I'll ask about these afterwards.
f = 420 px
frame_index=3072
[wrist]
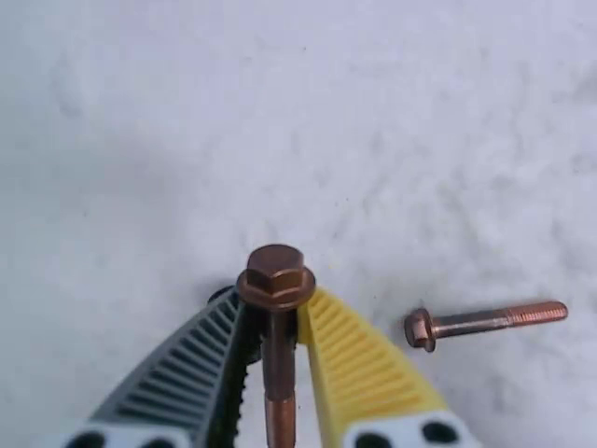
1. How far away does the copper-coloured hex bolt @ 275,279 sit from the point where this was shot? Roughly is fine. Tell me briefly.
4in, roughly.
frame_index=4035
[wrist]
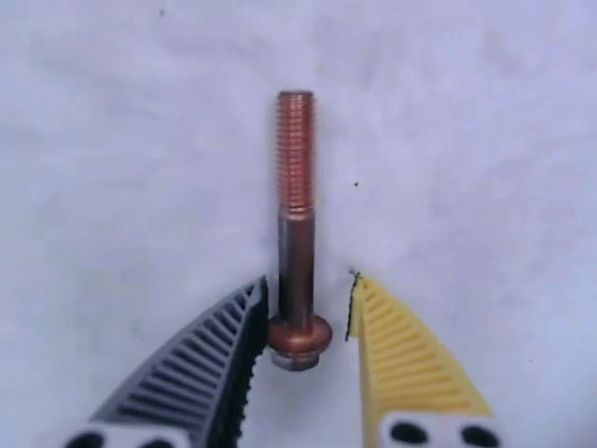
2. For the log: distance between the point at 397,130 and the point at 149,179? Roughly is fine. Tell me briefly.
About 3in.
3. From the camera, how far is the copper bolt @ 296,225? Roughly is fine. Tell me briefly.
Around 5in.
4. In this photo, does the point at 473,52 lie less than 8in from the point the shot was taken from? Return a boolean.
True
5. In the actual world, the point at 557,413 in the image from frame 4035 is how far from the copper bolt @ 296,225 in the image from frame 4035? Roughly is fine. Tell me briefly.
Just about 5in.
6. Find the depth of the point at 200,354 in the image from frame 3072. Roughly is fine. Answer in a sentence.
It's 4in away.
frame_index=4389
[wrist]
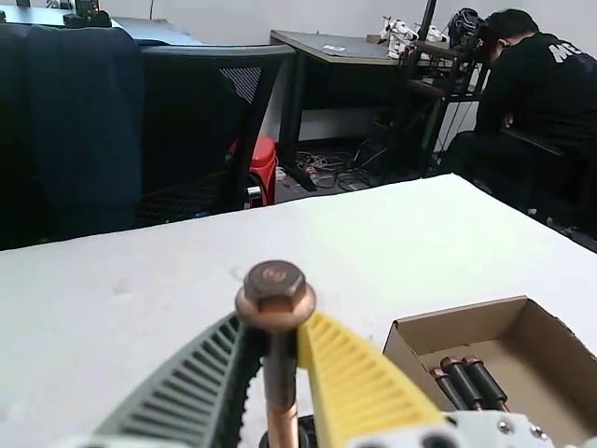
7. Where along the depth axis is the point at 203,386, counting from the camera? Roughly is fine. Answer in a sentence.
I'd estimate 4in.
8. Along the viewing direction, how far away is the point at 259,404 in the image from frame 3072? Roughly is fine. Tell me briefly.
9in.
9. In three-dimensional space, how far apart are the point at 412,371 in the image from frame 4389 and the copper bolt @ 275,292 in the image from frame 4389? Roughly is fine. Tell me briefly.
About 14in, straight-line.
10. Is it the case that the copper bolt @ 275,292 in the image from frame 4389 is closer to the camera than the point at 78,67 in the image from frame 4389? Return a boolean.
True
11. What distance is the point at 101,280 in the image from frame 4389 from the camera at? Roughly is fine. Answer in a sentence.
I'd estimate 21in.
